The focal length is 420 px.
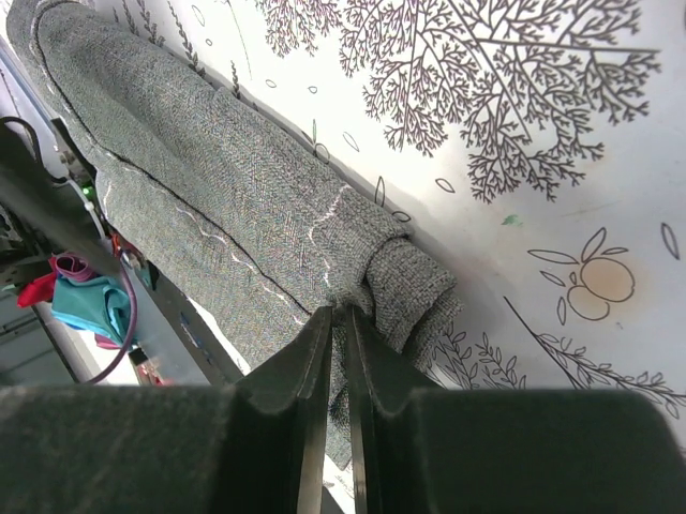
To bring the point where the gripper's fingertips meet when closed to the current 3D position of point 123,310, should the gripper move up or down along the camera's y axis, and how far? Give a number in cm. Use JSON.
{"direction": "down", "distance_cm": 5.3}

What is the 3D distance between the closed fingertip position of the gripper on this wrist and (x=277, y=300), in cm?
4.4

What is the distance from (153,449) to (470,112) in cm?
8.6

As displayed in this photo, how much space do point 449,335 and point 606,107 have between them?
0.075m

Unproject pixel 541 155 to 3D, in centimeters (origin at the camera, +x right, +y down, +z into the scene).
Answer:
(3.9, -2.1, 8.3)

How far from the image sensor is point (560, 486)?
0.095 feet

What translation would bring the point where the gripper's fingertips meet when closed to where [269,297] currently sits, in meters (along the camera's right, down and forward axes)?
(-0.031, -0.003, 0.038)

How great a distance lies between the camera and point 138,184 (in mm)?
239

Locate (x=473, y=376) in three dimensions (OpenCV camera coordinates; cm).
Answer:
(3.9, 3.5, 12.7)

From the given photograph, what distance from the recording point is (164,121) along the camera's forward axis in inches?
6.91

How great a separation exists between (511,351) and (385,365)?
0.135 ft

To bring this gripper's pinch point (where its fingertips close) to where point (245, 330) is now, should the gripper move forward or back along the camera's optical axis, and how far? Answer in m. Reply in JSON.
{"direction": "forward", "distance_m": 0.072}

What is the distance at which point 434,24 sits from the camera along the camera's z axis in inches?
3.43

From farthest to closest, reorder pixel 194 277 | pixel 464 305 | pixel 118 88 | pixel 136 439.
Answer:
pixel 194 277 > pixel 118 88 > pixel 464 305 > pixel 136 439

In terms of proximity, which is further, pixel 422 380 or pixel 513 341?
pixel 513 341

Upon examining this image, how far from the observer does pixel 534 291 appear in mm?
99

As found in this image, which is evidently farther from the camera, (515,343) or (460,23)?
(515,343)

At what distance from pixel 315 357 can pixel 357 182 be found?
0.178 ft

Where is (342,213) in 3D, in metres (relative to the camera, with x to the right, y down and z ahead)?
(0.000, -0.014, 0.127)

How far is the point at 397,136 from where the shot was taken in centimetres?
10.8

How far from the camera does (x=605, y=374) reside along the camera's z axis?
0.309 ft

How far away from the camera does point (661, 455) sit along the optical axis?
3.0cm

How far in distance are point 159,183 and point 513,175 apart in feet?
0.634

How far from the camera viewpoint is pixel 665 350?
82 millimetres

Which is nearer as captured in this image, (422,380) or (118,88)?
(422,380)

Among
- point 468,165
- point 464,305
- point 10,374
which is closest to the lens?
point 468,165
